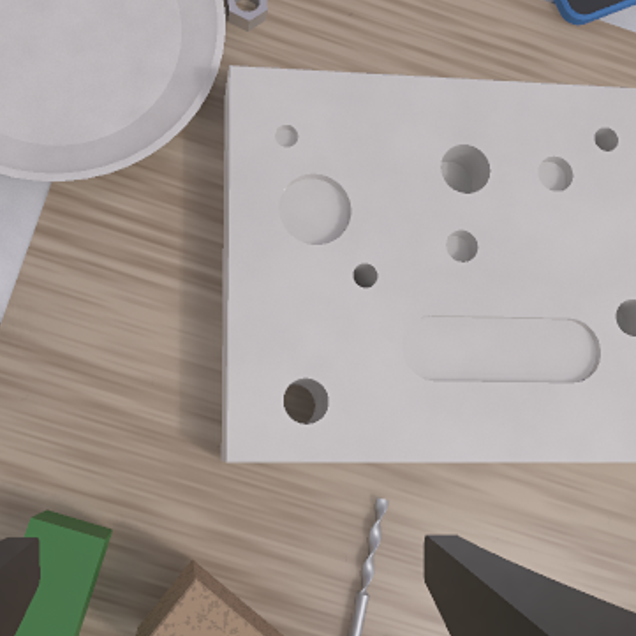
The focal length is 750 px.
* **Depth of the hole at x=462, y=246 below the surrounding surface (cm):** 0.9
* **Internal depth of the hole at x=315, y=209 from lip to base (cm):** 0.6
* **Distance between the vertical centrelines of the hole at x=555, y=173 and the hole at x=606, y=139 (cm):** 3.2
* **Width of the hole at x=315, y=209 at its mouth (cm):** 3.3
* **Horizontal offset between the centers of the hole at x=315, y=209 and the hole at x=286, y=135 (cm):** 3.6
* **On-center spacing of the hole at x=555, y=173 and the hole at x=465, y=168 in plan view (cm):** 4.4
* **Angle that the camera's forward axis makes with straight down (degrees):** 15
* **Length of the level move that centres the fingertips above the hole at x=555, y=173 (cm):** 22.2
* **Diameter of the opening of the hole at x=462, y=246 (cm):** 1.5
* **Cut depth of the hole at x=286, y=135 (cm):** 0.5
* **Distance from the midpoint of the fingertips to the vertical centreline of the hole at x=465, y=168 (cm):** 19.3
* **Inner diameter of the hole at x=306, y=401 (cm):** 2.0
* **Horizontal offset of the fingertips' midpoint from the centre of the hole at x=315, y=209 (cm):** 13.8
